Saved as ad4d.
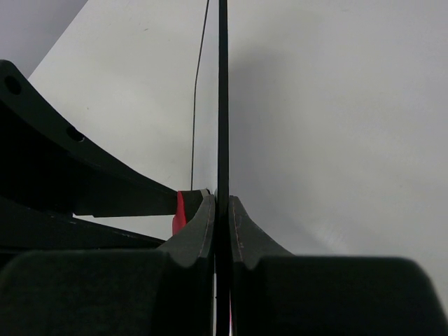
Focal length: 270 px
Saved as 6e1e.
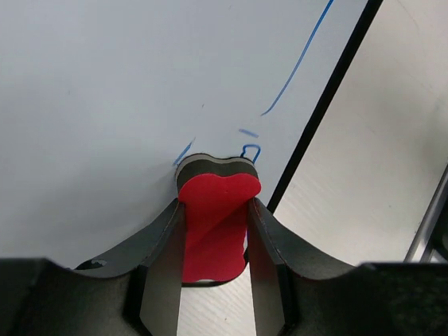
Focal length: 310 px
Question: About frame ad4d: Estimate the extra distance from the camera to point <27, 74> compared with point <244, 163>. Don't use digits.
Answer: Thirty-three centimetres

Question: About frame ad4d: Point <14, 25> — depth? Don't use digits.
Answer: Sixty-one centimetres

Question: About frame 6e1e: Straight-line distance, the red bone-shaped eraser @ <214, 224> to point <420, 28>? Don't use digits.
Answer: Thirty-seven centimetres

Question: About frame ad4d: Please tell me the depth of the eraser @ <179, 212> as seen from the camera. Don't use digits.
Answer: Seventeen centimetres

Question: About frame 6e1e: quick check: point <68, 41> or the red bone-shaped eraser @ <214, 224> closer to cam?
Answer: Point <68, 41>

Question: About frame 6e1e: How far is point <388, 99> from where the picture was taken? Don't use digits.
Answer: Thirty-two centimetres

